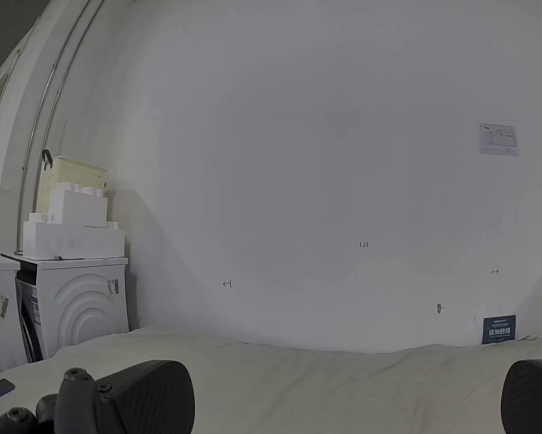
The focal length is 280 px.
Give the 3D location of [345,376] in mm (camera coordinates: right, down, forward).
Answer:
(221, 538, 803)

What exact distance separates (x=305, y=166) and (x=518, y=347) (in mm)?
1242

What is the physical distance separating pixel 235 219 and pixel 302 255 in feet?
1.214

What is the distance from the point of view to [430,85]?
43.26 inches

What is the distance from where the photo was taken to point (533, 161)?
0.886 metres

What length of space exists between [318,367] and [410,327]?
1.496 feet

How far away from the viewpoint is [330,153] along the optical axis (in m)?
1.227

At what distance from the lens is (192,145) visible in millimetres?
1485

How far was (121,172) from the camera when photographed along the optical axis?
5.458ft

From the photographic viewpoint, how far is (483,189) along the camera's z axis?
97.4 cm

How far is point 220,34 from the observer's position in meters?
1.547

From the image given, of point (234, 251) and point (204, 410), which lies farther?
point (234, 251)

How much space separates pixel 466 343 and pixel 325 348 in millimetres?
652

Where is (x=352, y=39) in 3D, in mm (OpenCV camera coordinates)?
(378, -970, 1261)

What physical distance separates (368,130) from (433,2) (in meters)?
1.021

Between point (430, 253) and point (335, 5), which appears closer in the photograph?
point (430, 253)

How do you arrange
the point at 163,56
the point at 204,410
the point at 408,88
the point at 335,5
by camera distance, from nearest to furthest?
the point at 204,410 → the point at 408,88 → the point at 335,5 → the point at 163,56

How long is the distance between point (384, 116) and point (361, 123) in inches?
4.66

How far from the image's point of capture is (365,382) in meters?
0.742

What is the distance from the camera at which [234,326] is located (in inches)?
50.89

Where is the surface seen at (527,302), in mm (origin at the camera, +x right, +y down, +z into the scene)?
(1144, 401, 836)

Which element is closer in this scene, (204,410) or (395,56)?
(204,410)

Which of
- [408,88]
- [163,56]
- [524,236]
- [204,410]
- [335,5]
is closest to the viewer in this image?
[204,410]
